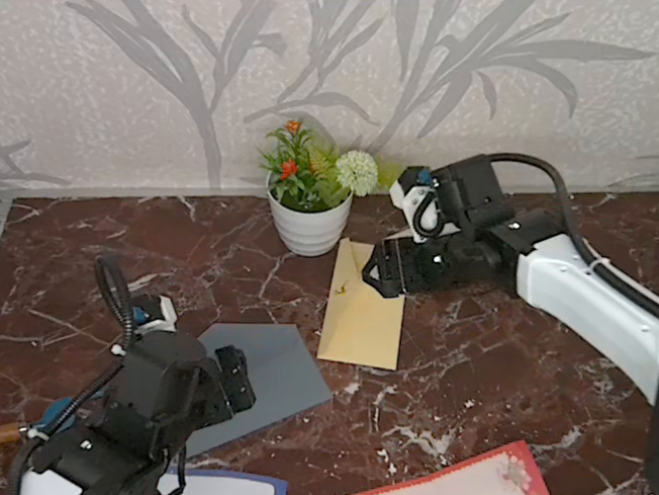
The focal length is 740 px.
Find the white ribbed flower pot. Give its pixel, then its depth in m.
(320, 233), 1.096 m
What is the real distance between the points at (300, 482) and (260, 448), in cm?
6.8
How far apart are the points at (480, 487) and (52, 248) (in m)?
0.73
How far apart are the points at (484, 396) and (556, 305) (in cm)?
37.6
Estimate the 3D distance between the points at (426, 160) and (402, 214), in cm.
38.8
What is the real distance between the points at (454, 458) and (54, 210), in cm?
74.0
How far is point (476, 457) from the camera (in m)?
0.92
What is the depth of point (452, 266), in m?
0.79
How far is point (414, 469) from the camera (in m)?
0.93
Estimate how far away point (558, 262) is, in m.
0.64
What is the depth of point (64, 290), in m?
1.11
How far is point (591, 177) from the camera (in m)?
1.27
